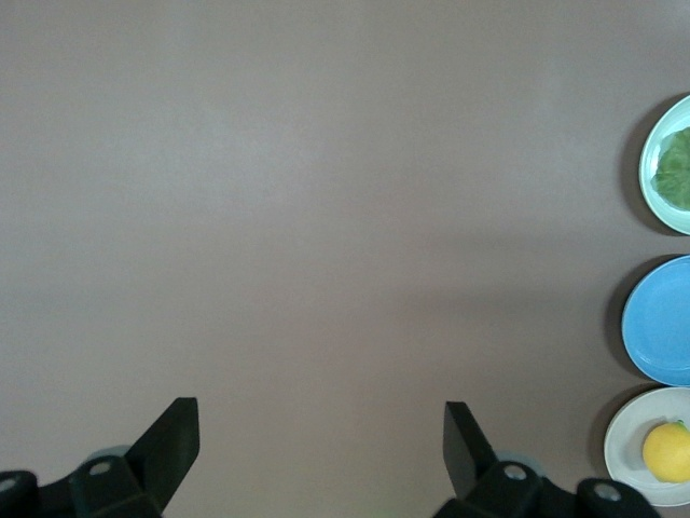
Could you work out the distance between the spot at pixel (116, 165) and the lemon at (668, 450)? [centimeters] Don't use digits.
ninety-one centimetres
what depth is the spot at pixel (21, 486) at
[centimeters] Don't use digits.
ten centimetres
